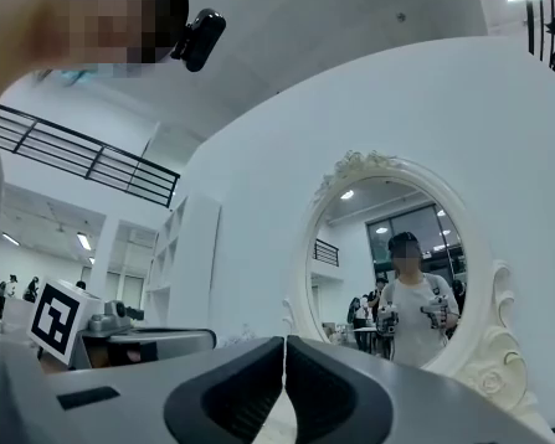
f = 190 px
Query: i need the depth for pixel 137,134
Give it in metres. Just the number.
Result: 3.733
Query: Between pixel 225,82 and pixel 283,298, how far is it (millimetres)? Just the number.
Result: 4472
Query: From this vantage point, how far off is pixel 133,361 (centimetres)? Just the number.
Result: 12.4
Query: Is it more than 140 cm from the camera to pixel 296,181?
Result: No
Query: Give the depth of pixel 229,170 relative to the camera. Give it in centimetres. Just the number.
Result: 146.7
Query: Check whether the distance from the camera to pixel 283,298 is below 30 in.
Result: Yes
